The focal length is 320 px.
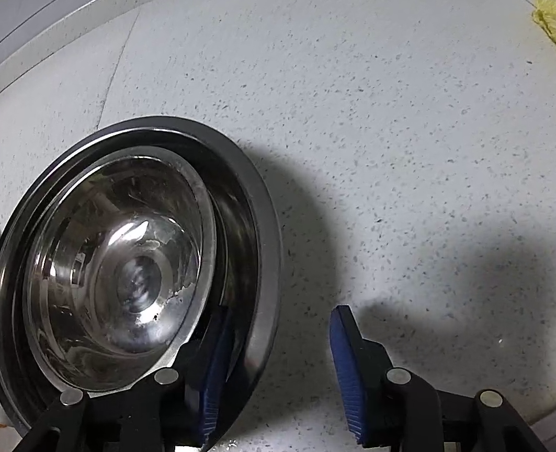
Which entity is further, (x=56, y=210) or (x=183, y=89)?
(x=183, y=89)

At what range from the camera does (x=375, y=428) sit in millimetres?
63

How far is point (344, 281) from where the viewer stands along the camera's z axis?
5.91 inches

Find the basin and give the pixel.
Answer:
(260, 216)

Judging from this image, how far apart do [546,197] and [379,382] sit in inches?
6.48

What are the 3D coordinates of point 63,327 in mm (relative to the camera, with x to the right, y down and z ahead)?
(-112, 52, 134)

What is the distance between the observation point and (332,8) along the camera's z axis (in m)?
0.266

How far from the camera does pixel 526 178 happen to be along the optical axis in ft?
0.501

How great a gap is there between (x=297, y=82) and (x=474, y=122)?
0.420 ft

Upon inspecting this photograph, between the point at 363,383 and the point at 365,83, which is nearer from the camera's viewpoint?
the point at 363,383

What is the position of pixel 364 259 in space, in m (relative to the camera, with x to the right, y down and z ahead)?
(0.043, 0.016, 0.153)

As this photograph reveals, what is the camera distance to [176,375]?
0.075 metres

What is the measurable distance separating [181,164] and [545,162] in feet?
0.726

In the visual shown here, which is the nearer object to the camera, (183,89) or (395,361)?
(395,361)

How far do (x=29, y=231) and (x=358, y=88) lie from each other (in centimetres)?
23.2

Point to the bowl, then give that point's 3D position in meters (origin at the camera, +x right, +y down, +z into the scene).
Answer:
(124,279), at (-0.083, 0.028, 0.157)

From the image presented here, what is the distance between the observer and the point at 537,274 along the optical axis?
5.05 inches

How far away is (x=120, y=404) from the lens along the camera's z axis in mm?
67

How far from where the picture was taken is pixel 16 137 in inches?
11.62
